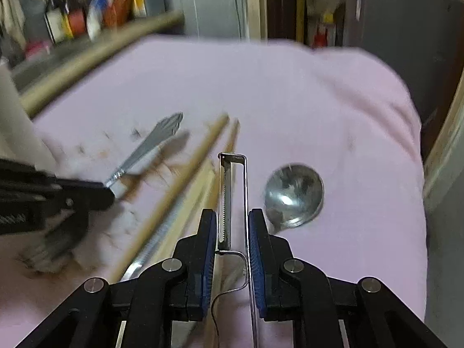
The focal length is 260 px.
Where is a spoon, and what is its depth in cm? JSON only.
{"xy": [293, 190], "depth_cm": 16.6}
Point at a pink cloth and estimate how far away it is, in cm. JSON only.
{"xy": [335, 112], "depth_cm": 24.4}
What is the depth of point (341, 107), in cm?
24.8
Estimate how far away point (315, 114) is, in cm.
24.7
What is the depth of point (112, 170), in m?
0.215
